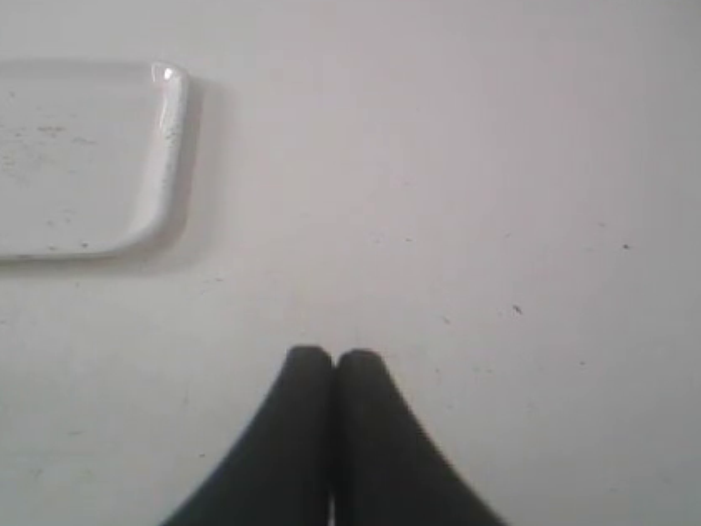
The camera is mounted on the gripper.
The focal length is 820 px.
Query: Gripper needs to go left or right to reach the tray seen at <39, 157>? Answer in a sentence.
Result: With respect to the fingers, the tray seen at <39, 157> is located on the left.
Query: Tool tip moves 16 cm along its heading. Still short of the tray seen at <39, 157> afterwards? (Y/N)
Result: Y
